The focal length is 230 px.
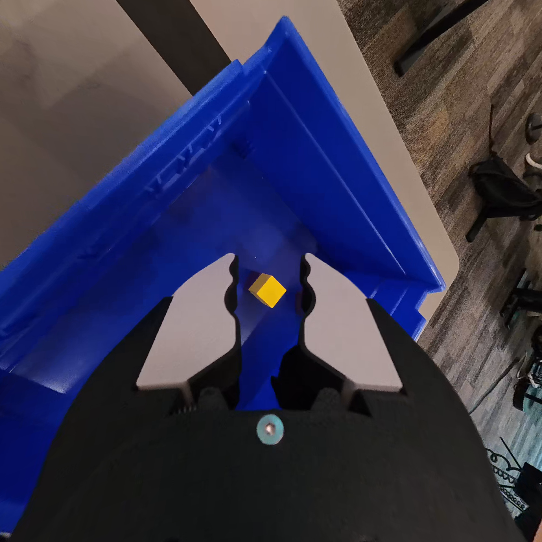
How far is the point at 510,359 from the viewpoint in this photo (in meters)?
2.41

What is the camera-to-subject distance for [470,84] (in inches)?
60.13

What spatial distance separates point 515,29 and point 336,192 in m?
2.88

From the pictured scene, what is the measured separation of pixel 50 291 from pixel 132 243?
7.0cm

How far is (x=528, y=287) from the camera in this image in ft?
7.74

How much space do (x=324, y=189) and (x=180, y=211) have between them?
0.12 m

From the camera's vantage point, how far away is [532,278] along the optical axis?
237.4 cm

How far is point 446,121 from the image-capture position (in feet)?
4.79

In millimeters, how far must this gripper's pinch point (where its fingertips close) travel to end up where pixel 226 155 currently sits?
114

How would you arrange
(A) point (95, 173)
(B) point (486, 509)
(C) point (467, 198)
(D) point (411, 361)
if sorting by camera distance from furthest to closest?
1. (C) point (467, 198)
2. (A) point (95, 173)
3. (D) point (411, 361)
4. (B) point (486, 509)

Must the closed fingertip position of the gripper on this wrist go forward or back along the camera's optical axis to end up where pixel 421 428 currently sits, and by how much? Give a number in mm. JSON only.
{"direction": "back", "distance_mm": 91}

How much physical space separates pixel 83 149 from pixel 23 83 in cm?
4.3

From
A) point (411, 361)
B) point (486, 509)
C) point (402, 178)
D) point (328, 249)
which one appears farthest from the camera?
point (402, 178)

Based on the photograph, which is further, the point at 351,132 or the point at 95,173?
the point at 95,173

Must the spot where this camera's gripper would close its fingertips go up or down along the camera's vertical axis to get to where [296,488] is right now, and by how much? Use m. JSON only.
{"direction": "down", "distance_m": 0.048}

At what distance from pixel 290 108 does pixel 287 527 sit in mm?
175

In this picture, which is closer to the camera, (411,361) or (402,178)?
(411,361)

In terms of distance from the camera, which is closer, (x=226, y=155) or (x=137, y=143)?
(x=137, y=143)

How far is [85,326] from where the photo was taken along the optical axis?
0.17m

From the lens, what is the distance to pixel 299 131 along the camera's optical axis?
15.0 cm

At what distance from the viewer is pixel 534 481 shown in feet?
3.02

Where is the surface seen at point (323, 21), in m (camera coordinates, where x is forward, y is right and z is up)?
(0.226, 0.052, 0.247)

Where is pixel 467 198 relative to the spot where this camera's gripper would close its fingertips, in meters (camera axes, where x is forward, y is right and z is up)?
(1.532, 1.448, 0.525)

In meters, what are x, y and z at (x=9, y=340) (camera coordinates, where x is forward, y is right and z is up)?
(0.114, -0.131, -0.035)

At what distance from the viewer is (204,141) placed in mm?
133

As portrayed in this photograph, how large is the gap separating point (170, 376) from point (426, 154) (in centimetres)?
184.2

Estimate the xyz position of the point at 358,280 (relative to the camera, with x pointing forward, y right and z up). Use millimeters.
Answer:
(248, 96, -10)
